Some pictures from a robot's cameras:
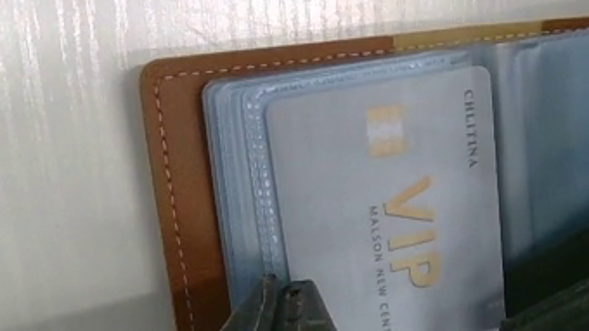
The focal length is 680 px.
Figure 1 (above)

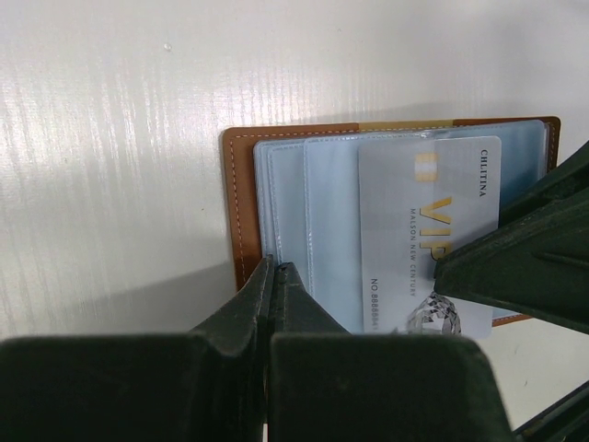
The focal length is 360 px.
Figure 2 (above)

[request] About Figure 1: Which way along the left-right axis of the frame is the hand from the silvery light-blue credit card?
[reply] left
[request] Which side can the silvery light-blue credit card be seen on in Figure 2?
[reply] right
